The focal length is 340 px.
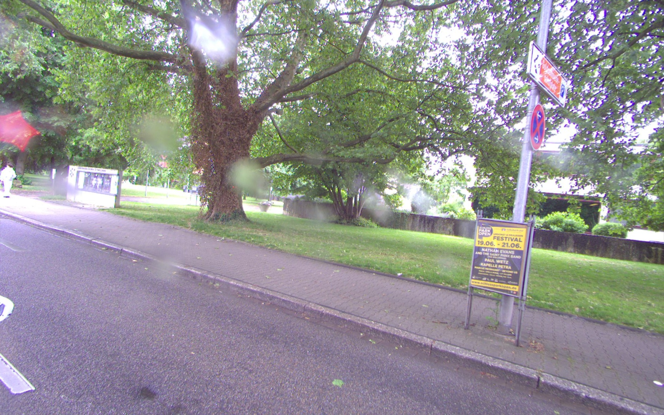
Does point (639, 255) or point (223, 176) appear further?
point (639, 255)

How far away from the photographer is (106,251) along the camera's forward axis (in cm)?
802

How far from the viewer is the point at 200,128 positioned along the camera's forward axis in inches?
475

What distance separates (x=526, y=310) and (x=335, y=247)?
5.57m

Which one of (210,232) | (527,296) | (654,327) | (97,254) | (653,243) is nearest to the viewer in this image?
(527,296)

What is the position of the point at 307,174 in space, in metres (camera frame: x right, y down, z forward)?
(-2.08, -3.29, 27.73)

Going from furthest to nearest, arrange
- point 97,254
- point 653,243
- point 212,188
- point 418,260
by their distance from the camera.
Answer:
1. point 653,243
2. point 212,188
3. point 418,260
4. point 97,254

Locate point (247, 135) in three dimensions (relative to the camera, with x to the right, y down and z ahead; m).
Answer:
(-3.43, -3.12, 13.58)

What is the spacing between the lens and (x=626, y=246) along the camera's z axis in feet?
68.6

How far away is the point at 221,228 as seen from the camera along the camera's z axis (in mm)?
12228

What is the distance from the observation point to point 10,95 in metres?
26.7

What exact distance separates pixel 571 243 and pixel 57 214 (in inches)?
1082

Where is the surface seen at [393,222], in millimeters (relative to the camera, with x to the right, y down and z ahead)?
(4653, 405, 26644)

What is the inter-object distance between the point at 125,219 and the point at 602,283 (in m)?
16.3

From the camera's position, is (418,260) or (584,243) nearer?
(418,260)

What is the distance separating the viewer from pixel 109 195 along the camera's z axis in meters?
16.3

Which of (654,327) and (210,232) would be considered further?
(210,232)

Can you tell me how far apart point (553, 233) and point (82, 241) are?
25.0 meters

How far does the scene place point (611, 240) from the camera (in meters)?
21.2

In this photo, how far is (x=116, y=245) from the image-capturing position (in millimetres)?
8318

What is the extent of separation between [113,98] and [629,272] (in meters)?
20.9

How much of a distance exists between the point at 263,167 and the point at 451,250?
843 centimetres

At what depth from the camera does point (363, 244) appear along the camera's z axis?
1282cm
